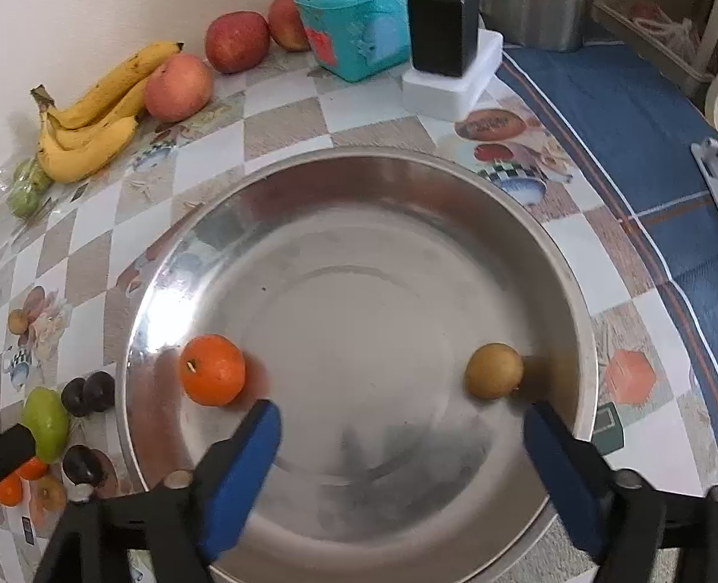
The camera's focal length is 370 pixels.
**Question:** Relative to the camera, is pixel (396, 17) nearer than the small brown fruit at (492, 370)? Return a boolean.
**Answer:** false

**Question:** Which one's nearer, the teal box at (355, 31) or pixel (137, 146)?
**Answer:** the teal box at (355, 31)

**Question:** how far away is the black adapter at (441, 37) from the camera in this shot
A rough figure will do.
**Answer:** 8 inches

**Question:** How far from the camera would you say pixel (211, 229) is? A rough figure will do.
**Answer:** 8 inches

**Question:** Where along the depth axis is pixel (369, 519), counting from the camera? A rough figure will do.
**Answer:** 6 inches

